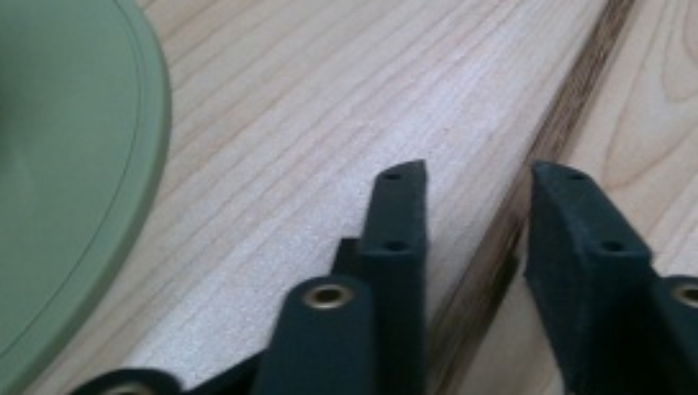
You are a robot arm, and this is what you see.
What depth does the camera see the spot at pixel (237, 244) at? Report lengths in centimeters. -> Estimated at 11.8 centimeters.
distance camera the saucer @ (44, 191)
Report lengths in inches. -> 4.9 inches.
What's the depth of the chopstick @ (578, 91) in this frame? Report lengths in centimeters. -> Its depth is about 12.7 centimeters.
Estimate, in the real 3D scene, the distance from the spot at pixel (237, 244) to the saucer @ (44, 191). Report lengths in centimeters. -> Roughly 4.2 centimeters.
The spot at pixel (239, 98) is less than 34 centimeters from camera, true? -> Yes
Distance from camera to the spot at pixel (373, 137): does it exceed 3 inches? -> Yes
